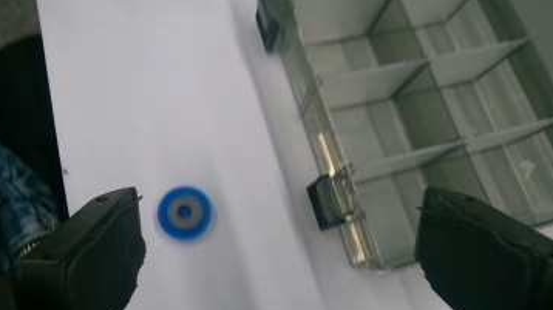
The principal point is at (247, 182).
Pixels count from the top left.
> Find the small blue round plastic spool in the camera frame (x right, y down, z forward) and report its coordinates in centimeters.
(-3.3, 1.3, 18.0)
